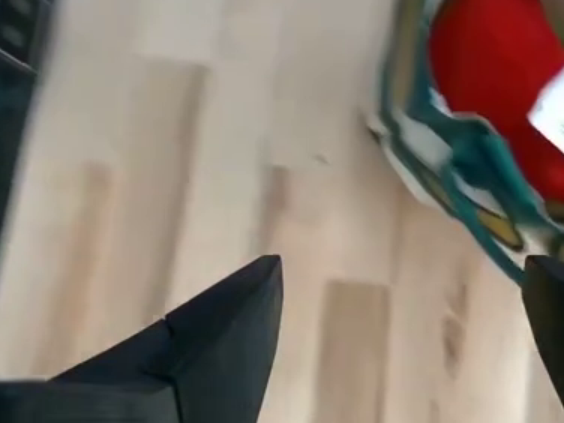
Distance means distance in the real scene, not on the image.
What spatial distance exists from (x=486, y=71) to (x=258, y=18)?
0.175 metres

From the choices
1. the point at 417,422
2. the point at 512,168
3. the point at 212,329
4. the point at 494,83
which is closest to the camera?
the point at 212,329

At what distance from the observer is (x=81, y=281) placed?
0.301m

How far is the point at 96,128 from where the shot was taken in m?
0.309

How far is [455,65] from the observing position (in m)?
0.190

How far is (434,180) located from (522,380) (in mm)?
181

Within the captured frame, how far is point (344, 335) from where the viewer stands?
0.293 m

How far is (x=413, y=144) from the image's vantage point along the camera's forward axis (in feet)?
0.598

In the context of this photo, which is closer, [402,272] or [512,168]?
[512,168]

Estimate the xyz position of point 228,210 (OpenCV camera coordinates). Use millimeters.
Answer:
(-30, -1, 301)

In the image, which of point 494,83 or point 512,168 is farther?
point 494,83

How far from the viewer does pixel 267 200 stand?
0.301 meters

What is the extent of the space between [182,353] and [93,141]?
0.267m

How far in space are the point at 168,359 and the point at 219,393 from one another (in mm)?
12

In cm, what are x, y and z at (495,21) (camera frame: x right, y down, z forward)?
(8.6, -7.7, 18.2)

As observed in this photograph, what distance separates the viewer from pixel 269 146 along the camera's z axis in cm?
30.4

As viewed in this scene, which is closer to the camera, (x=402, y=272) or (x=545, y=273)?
(x=545, y=273)

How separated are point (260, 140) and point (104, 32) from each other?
116mm

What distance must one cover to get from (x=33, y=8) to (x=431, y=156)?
0.246 metres

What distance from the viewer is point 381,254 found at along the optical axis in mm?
296

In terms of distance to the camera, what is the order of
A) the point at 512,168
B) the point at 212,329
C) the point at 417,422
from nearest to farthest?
1. the point at 212,329
2. the point at 512,168
3. the point at 417,422

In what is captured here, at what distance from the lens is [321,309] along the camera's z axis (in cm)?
29.5

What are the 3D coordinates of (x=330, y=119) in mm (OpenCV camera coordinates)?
(31, -58, 304)
